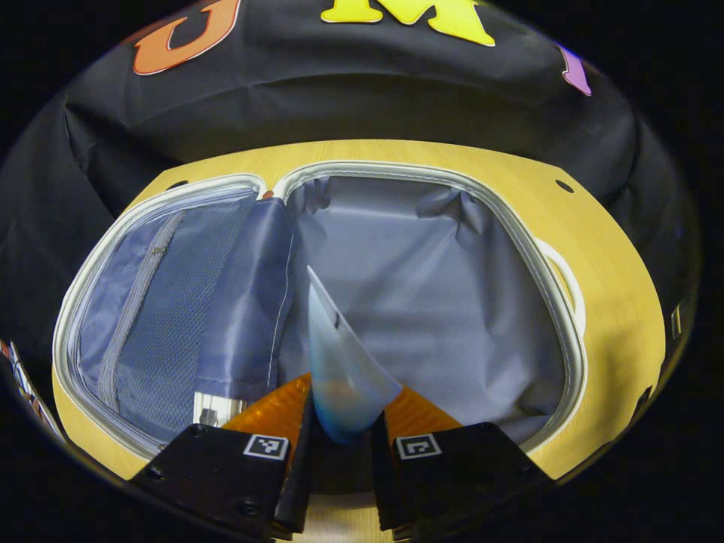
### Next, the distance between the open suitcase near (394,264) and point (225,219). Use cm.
About 16.3 cm apart.

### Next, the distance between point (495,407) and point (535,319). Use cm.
About 8.3 cm apart.

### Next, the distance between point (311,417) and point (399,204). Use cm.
About 22.8 cm apart.

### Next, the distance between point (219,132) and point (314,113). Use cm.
About 20.2 cm apart.

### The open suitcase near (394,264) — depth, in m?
Looks like 0.217 m.

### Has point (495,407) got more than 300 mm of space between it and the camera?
nope

